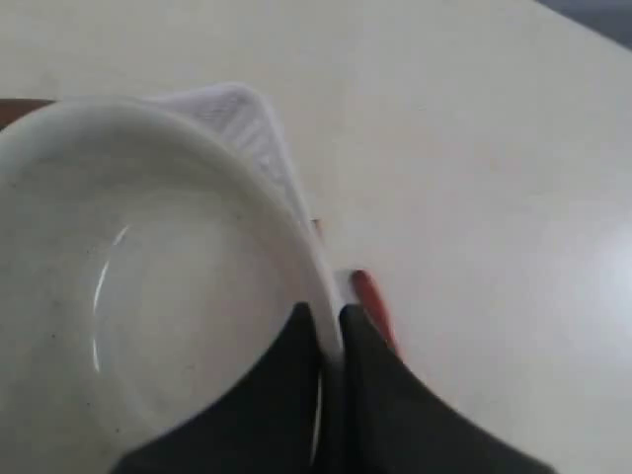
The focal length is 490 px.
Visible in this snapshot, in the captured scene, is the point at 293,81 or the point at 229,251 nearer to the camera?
the point at 229,251

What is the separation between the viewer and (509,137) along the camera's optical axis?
42.2 cm

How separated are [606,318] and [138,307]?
0.44 metres

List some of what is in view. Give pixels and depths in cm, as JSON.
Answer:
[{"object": "white speckled bowl", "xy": [149, 277], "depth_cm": 16.0}, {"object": "basket", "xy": [248, 122], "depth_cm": 33.5}]

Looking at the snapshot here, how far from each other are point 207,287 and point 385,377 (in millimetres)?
92

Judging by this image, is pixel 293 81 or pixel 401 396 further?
pixel 293 81

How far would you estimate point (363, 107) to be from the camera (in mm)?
372

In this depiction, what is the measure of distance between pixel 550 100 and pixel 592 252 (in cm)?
14.3

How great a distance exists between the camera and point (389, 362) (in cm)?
8.8

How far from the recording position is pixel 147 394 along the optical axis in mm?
161

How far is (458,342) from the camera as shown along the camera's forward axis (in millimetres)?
390

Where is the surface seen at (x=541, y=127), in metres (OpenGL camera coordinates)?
(0.201, 0.080, -0.435)

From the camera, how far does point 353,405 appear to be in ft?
0.25

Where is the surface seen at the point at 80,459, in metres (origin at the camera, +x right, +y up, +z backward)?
(-0.070, -0.072, -0.147)

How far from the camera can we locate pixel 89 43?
303 millimetres

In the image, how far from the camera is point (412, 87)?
38.9cm

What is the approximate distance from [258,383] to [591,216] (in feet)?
1.50

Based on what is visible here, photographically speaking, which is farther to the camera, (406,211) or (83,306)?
(406,211)
